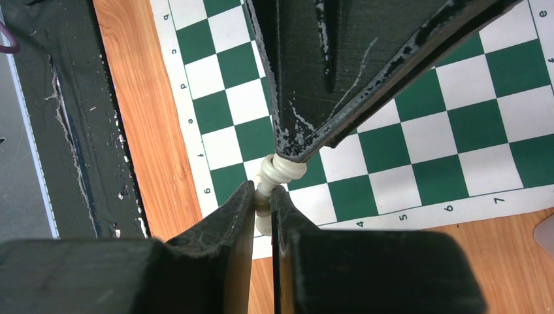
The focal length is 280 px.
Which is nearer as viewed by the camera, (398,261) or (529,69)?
(398,261)

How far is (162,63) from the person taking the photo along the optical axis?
294mm

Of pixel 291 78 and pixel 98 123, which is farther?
pixel 98 123

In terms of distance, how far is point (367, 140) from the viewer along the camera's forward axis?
0.812 ft

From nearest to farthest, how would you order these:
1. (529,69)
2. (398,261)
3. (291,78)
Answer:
(398,261), (291,78), (529,69)

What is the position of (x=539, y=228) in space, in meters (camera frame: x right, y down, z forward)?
(0.208, 0.057, 0.218)

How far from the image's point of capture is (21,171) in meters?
0.342

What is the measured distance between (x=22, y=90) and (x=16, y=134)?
5.4 centimetres

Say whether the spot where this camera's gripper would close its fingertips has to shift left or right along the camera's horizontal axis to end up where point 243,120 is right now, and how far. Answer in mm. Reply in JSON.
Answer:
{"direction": "left", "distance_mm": 24}

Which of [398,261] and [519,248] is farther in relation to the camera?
[519,248]

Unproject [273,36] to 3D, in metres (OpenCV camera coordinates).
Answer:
(0.000, -0.036, 0.086)

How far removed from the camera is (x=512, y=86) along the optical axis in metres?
0.220

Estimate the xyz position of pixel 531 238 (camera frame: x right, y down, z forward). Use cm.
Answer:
(20.6, 6.7, 22.3)

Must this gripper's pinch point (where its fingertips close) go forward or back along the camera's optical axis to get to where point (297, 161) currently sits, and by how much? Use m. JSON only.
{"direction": "back", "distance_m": 0.041}

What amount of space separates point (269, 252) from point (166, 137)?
0.160 meters

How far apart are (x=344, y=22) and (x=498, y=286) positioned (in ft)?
0.887

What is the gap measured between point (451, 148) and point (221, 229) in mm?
222

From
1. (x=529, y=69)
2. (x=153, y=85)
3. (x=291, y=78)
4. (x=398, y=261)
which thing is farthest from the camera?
(x=153, y=85)

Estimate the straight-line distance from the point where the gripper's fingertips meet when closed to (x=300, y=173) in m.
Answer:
0.032

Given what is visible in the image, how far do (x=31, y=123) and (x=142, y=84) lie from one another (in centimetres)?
16.0

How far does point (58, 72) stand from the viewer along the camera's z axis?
32.3 cm

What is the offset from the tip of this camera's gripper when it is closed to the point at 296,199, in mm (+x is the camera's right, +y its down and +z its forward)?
(27, 23, 115)

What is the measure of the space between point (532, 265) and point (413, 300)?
283 mm

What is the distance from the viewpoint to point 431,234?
0.034 metres

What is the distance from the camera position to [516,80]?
0.220 m

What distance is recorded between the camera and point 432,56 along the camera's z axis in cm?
7.9

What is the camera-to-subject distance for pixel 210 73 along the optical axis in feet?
0.919
